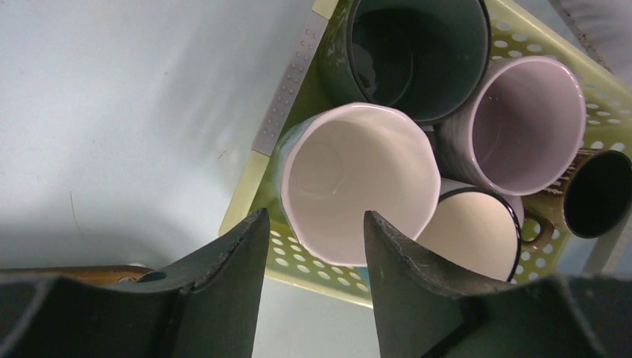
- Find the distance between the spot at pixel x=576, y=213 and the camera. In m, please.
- roughly 0.25 m
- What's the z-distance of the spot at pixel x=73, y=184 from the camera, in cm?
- roughly 23 cm
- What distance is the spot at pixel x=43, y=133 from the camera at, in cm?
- roughly 22 cm
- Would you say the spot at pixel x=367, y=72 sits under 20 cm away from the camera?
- no
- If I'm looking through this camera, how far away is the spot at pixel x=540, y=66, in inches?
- roughly 8 in
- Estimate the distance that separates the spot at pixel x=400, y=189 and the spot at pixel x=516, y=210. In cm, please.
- roughly 10 cm
